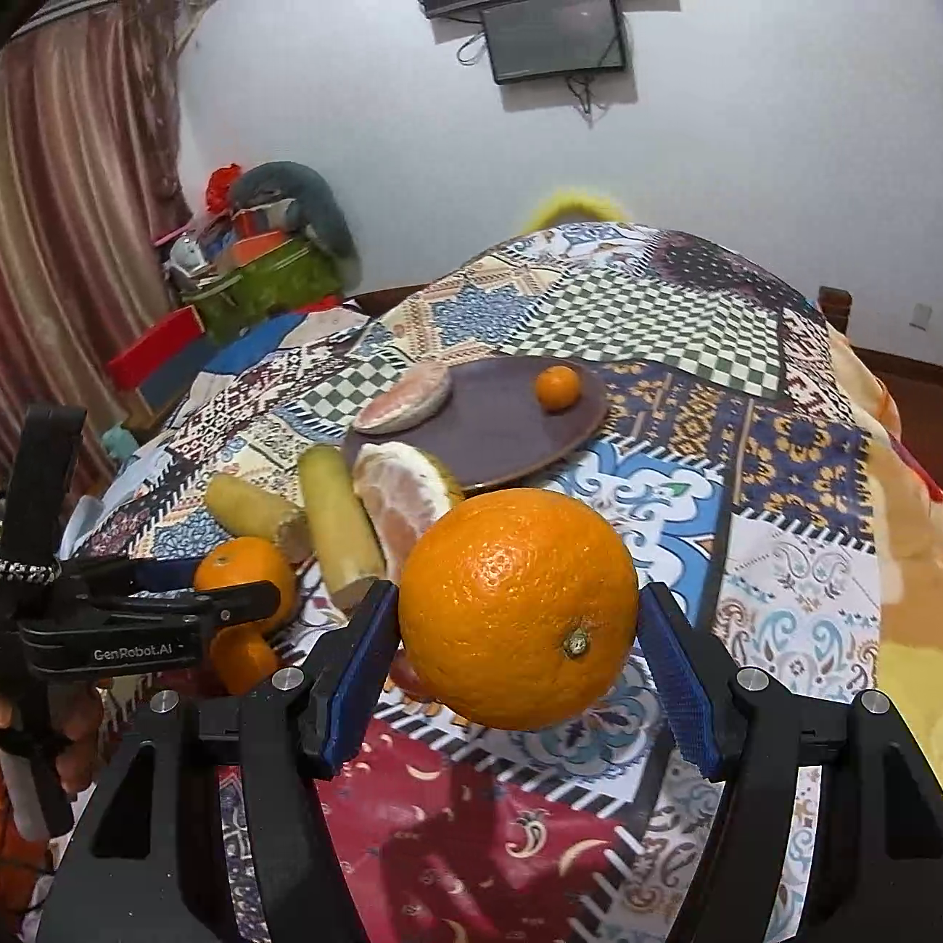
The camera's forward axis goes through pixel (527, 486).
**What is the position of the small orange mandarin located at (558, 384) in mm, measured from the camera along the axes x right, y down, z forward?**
[30, -68, 310]

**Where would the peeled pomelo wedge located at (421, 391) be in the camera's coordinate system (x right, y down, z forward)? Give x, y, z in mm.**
[-73, -71, 343]

